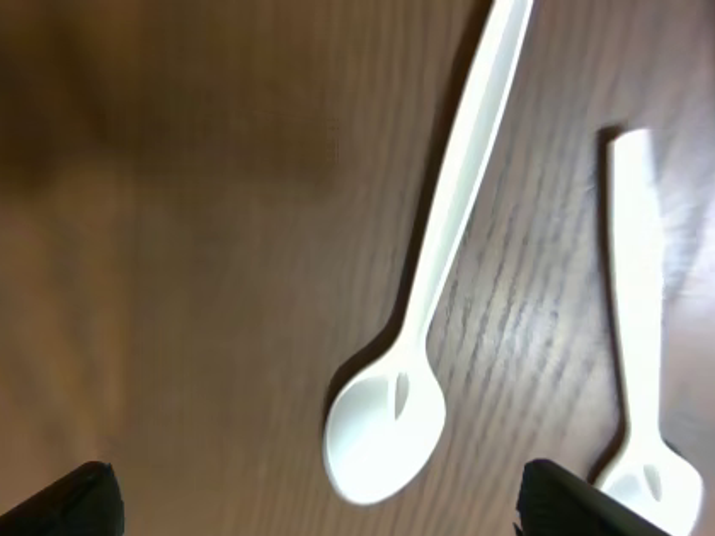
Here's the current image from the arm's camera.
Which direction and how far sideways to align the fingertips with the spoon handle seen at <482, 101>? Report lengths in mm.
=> right: 45
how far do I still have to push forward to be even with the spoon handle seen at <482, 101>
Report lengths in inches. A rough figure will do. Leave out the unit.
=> 3
